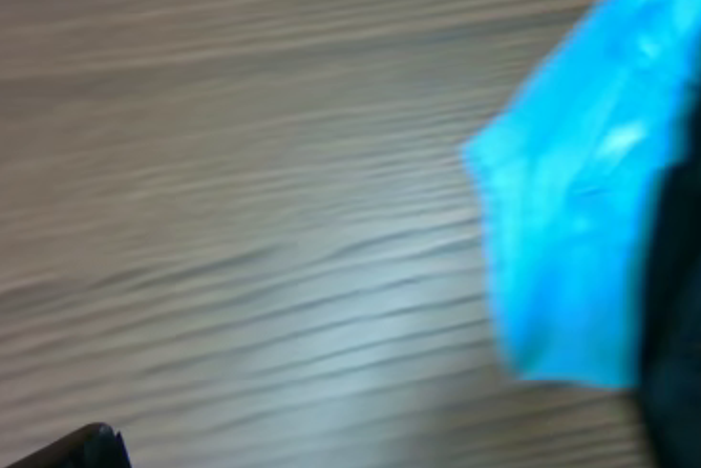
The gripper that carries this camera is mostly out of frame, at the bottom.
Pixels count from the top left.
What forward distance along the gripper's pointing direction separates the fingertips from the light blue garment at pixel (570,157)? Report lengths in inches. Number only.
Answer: 7
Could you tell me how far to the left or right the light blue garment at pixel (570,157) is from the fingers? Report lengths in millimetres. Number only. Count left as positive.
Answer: -64
